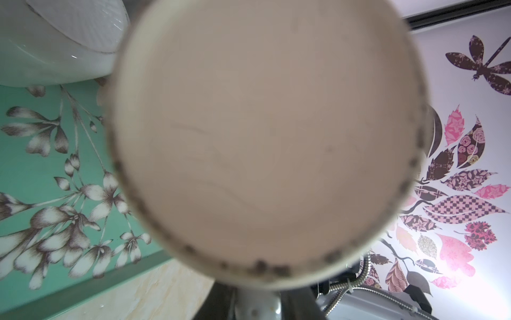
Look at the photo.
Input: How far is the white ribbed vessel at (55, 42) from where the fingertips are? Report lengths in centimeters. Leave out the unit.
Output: 16.2
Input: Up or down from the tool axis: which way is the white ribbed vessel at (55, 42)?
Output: up
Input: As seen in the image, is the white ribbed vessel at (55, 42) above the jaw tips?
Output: yes
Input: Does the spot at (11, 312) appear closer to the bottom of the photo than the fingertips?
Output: yes
